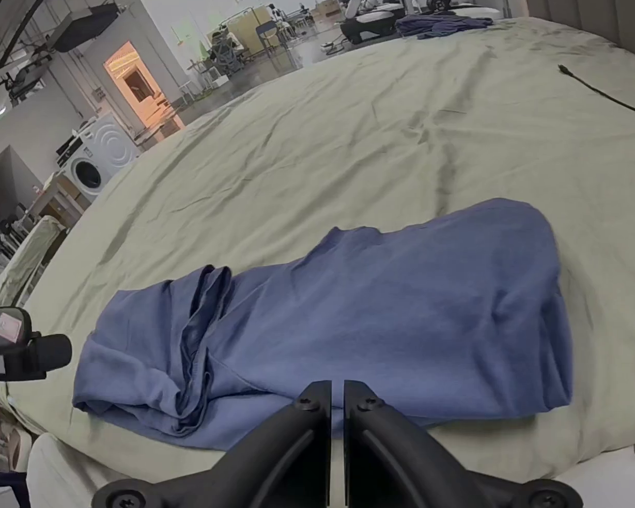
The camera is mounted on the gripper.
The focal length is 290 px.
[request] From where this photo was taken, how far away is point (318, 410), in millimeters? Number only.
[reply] 81
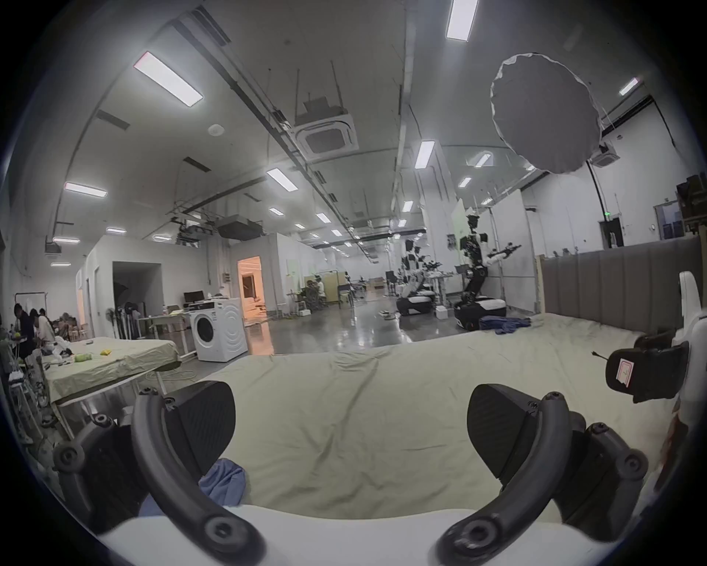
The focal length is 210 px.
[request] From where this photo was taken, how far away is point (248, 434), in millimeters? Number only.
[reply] 413
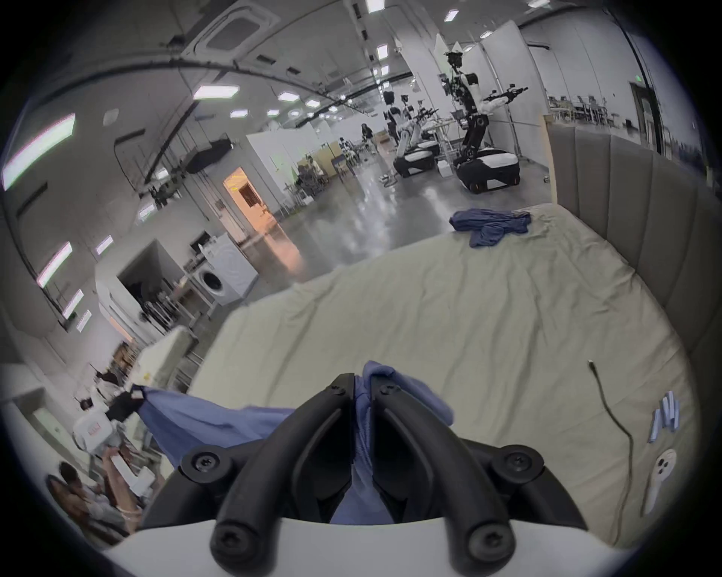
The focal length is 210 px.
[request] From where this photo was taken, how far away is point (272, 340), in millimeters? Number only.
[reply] 843
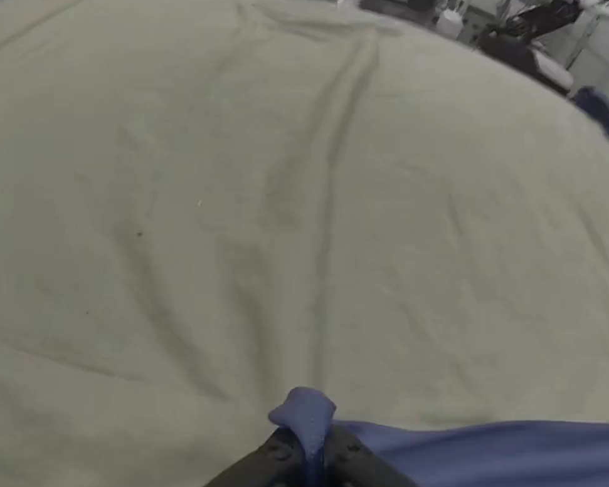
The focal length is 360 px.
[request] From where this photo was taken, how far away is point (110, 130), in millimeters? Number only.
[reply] 228
